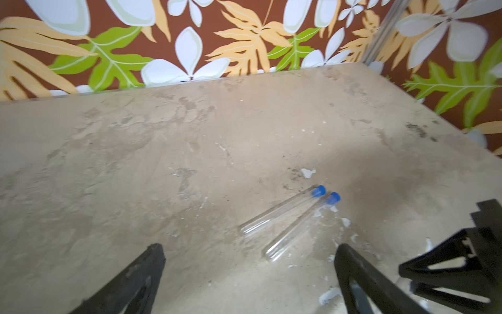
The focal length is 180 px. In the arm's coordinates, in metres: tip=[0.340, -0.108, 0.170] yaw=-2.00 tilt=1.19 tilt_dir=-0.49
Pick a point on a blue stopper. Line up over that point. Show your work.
Blue stopper: pixel (318, 191)
Where the gripper would land: (231, 290)
Offset right in the picture ≈ 0.138 m
Offset up in the picture ≈ 0.128 m
Picture right, in the arm's axes = (cos(yaw), sin(yaw)) = (cos(-2.00), sin(-2.00)) = (-0.416, -0.909)
Picture up, in the arm's axes = (-sin(yaw), cos(yaw)) = (0.909, -0.416)
Move = offset right × picture right + offset up × picture up = 0.138 × (-0.416, -0.909) + 0.128 × (0.909, -0.416) = (0.059, -0.179) m
Goal = tip + move = (0.340, -0.108) + (0.059, -0.179) = (0.399, -0.287) m
Distance to move = √(0.059² + (-0.179)²) = 0.188 m
Lined up before moving (within 0.02 m)? 0.188 ≥ 0.02, so no
